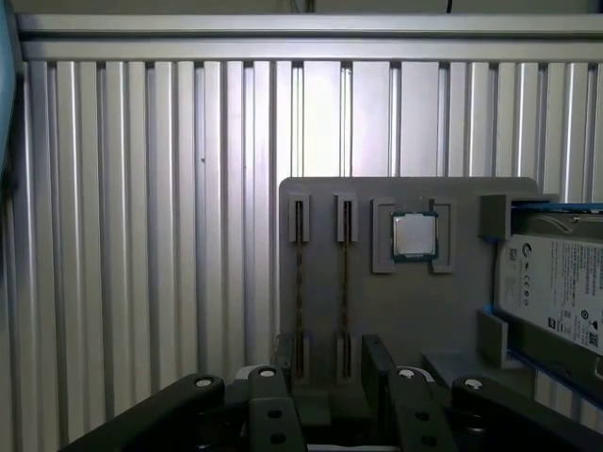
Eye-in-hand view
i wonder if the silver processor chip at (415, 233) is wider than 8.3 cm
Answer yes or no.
no
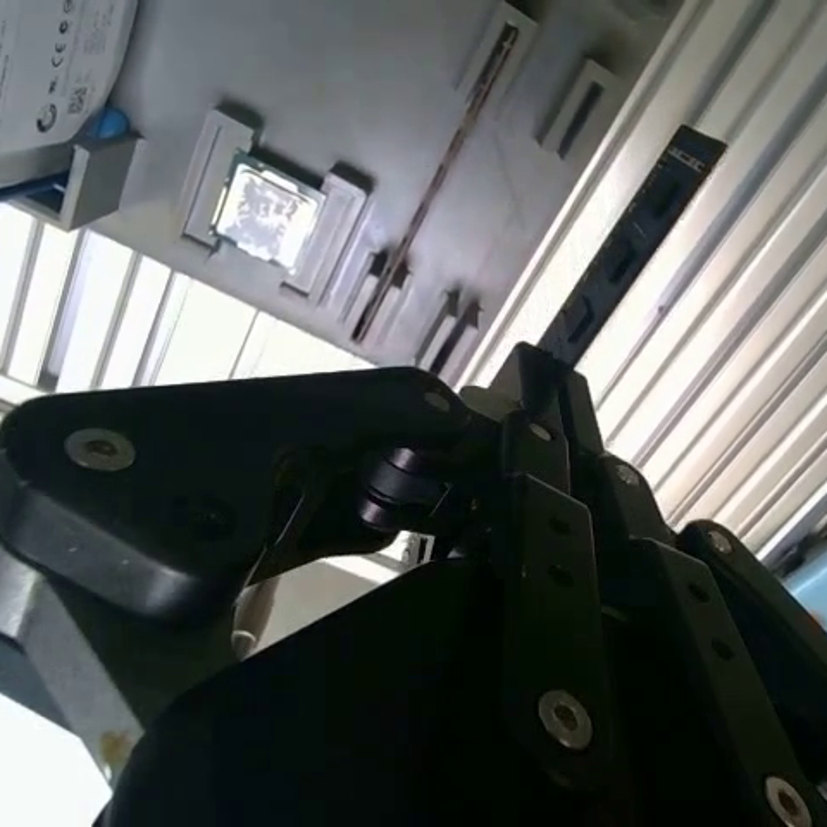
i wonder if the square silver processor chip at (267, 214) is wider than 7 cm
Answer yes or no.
no
